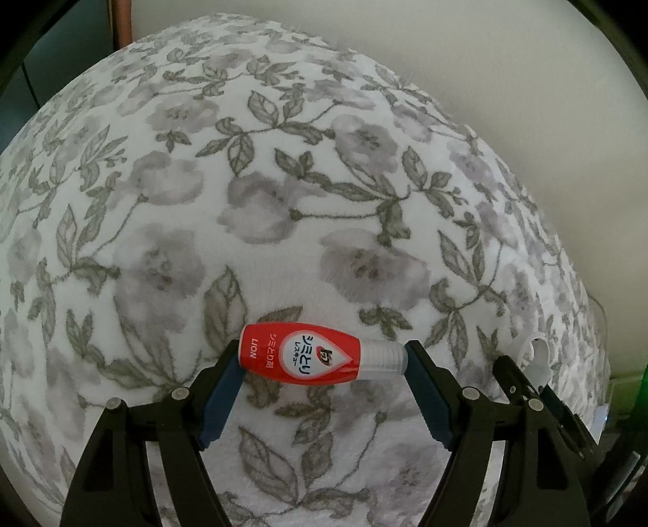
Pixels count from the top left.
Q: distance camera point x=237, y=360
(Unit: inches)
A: Maybe 4.0 inches.
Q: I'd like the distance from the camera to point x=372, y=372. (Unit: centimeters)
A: Depth: 10.2 centimeters.
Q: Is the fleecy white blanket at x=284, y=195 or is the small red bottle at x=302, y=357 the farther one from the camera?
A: I think the fleecy white blanket.
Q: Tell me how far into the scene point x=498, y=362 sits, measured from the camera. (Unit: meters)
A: Roughly 0.154 meters from the viewpoint.
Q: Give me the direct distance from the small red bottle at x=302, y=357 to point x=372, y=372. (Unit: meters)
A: 0.031 meters
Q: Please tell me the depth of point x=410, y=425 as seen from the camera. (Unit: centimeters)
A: The camera is 13.4 centimeters from point x=410, y=425.
